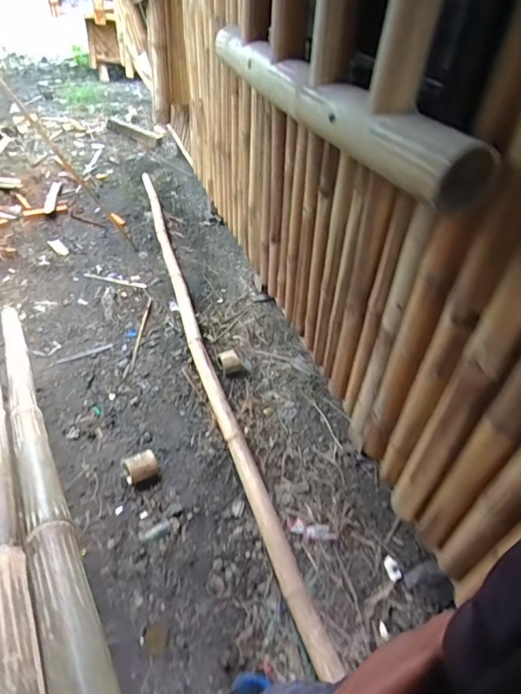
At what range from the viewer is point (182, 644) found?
3.932 feet

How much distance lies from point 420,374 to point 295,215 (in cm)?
48.4

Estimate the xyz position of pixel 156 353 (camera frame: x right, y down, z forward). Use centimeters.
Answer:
(-48.5, 3.2, 200.4)

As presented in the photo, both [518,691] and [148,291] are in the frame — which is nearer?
[518,691]

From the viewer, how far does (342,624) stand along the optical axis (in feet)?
4.150

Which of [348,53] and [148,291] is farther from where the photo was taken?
[148,291]

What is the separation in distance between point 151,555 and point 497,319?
127.2 cm

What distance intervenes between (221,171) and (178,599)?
1.383m

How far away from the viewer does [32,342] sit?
1.968m

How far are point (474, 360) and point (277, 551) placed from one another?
104.9 cm

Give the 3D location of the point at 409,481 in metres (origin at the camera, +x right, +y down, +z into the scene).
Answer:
(0.241, 0.218, 0.694)

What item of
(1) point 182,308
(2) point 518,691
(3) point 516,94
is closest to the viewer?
(2) point 518,691

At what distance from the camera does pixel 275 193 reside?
1.036 meters

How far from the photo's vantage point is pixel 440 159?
1.322 feet

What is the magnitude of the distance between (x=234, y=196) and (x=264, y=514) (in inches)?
41.26

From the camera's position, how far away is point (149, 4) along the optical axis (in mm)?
2271

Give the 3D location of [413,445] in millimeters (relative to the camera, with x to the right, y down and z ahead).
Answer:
(250, 162, 703)

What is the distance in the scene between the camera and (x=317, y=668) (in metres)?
1.129

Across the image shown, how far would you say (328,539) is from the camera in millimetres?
1434

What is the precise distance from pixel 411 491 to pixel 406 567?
899 millimetres

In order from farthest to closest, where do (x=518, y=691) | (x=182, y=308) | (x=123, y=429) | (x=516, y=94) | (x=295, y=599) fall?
1. (x=182, y=308)
2. (x=123, y=429)
3. (x=295, y=599)
4. (x=516, y=94)
5. (x=518, y=691)

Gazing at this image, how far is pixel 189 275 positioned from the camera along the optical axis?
2.611 metres

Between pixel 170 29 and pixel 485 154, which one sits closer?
pixel 485 154
